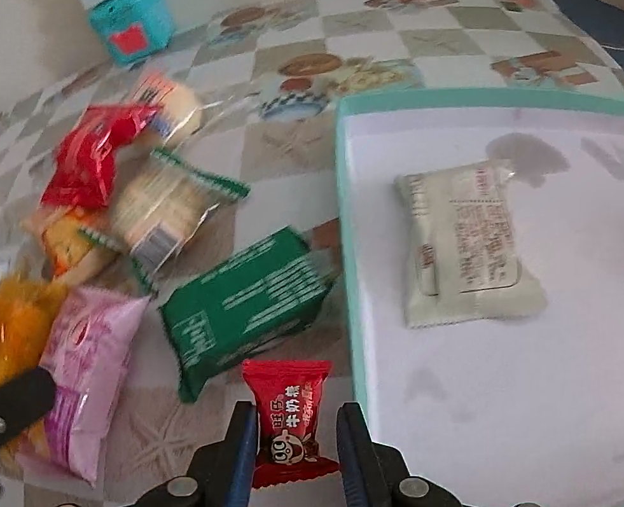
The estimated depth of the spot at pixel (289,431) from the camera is 0.111 m.
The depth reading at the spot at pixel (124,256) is 0.226 m.
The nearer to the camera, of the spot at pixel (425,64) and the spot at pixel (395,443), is the spot at pixel (395,443).
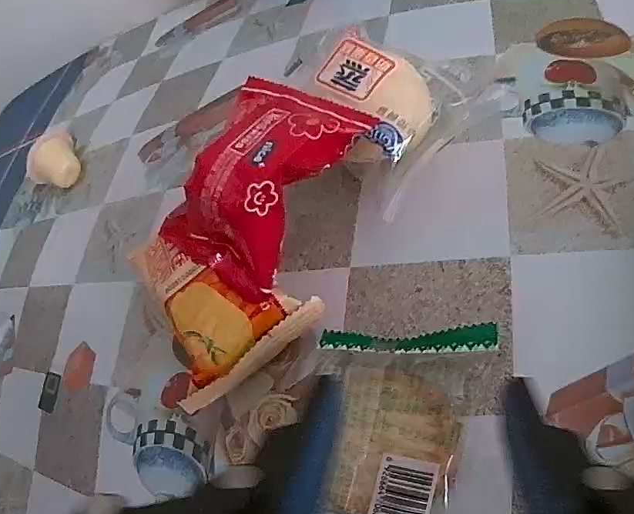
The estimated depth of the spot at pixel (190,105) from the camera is 0.324 m.
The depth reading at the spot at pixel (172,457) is 0.195 m.
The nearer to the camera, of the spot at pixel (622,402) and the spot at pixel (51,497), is the spot at pixel (622,402).
